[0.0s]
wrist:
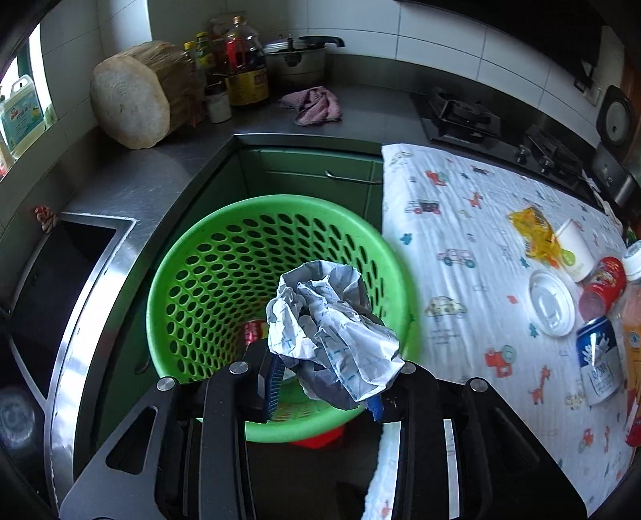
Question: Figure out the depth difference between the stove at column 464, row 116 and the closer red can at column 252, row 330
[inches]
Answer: 6.3

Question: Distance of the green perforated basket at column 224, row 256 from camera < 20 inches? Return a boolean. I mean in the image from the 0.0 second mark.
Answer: True

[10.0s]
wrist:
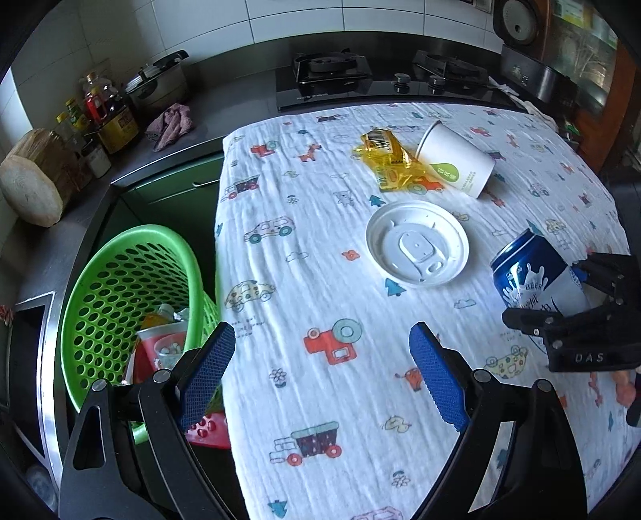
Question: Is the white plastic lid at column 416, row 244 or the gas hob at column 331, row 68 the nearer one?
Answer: white plastic lid

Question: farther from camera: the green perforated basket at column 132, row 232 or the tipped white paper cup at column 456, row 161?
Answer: green perforated basket

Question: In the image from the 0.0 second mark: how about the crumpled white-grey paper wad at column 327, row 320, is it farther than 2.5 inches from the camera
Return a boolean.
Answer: True

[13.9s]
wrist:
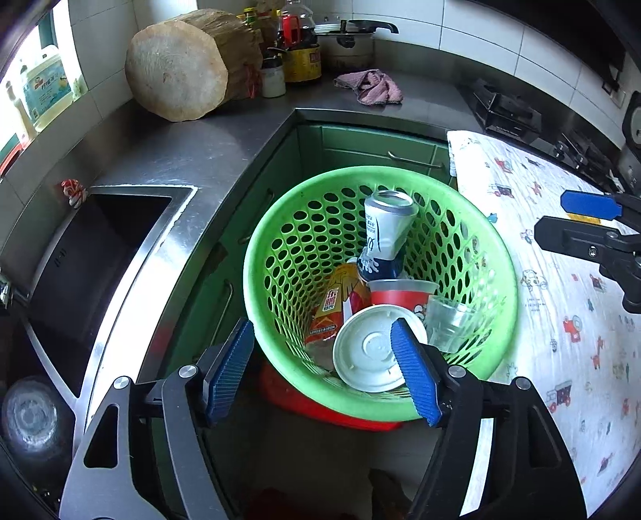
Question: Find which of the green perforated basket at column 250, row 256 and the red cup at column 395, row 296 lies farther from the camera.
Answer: red cup

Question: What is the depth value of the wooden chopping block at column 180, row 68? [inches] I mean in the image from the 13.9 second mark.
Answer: 14.1

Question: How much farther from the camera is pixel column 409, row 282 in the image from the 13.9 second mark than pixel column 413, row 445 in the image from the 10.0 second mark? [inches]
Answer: 4.7

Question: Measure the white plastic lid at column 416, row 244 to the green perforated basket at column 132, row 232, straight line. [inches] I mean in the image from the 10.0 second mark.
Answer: 13.7

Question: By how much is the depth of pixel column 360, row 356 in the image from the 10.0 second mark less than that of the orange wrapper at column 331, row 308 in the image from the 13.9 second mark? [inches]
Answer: 4.1

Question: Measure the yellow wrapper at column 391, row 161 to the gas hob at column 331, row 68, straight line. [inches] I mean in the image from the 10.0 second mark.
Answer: 20.0

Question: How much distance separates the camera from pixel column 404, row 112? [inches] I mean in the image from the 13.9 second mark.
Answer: 17.9

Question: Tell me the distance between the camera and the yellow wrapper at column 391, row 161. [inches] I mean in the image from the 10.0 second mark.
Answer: 9.1

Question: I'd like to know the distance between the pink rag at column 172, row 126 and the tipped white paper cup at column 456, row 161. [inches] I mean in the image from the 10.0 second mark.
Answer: 23.5

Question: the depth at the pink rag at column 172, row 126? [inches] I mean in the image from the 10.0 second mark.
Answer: 17.8

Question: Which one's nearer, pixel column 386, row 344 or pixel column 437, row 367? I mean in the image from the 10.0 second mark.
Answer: pixel column 437, row 367

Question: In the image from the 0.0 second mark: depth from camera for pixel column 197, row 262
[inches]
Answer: 11.3

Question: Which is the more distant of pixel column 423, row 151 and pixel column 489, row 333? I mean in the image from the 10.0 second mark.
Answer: pixel column 423, row 151

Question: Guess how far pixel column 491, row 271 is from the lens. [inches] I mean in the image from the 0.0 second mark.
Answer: 10.0

